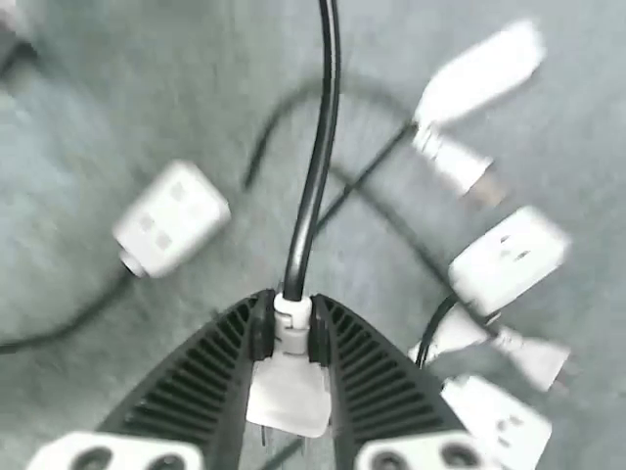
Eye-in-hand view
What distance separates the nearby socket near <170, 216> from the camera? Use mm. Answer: Approx. 216 mm
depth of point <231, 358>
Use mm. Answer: Approx. 101 mm
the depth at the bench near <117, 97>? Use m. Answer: Approx. 0.234 m
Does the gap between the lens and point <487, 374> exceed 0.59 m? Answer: No
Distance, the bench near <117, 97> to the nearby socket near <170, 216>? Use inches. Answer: Approx. 2.9 in
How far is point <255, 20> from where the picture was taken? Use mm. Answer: Approx. 238 mm
